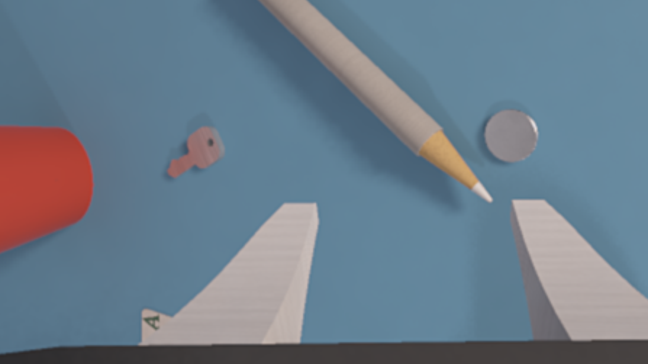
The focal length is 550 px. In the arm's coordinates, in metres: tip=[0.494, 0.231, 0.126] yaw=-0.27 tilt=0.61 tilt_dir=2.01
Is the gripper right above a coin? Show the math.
Coin: at (511, 135)
Spot straight below the gripper: (540, 140)
Gap right in the image: about -0.010 m
Gap up in the image: about 0.002 m
Image right, in the arm's axes = (cos(yaw), sin(yaw)) = (cos(-0.27), sin(-0.27)) = (0.964, -0.267)
Image up, in the arm's axes = (-sin(yaw), cos(yaw)) = (0.267, 0.964)
Move = gap right * image right + gap up * image up = -0.010 * (0.964, -0.267) + 0.002 * (0.267, 0.964) = (-0.009, 0.005) m
Goal = tip + move = (0.494, 0.231) + (-0.009, 0.005) = (0.485, 0.236) m
Distance to move = sqrt((-0.009)^2 + 0.005^2) = 0.010 m
Lined up (within 0.02 m)? 0.010 < 0.02, so yes
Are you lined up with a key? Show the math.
Key: at (201, 151)
Spot straight below the gripper: (540, 140)
Gap right in the image: about -0.163 m
Gap up in the image: about -0.011 m
Image right, in the arm's axes = (cos(yaw), sin(yaw)) = (cos(-0.27), sin(-0.27)) = (0.964, -0.267)
Image up, in the arm's axes = (-sin(yaw), cos(yaw)) = (0.267, 0.964)
Move = gap right * image right + gap up * image up = -0.163 * (0.964, -0.267) + (-0.011) * (0.267, 0.964) = (-0.160, 0.033) m
Goal = tip + move = (0.494, 0.231) + (-0.160, 0.033) = (0.334, 0.264) m
Distance to move = sqrt((-0.160)^2 + 0.033^2) = 0.163 m
Lined up (within 0.02 m)? 0.163 >= 0.02, so no
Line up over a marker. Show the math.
Marker: at (354, 68)
Spot straight below the gripper: (540, 140)
Gap right in the image: about -0.070 m
Gap up in the image: about 0.027 m
Image right, in the arm's axes = (cos(yaw), sin(yaw)) = (cos(-0.27), sin(-0.27)) = (0.964, -0.267)
Image up, in the arm's axes = (-sin(yaw), cos(yaw)) = (0.267, 0.964)
Move = gap right * image right + gap up * image up = -0.070 * (0.964, -0.267) + 0.027 * (0.267, 0.964) = (-0.060, 0.045) m
Goal = tip + move = (0.494, 0.231) + (-0.060, 0.045) = (0.434, 0.276) m
Distance to move = sqrt((-0.060)^2 + 0.045^2) = 0.075 m
Lined up before moving (within 0.02 m)? 0.075 >= 0.02, so no
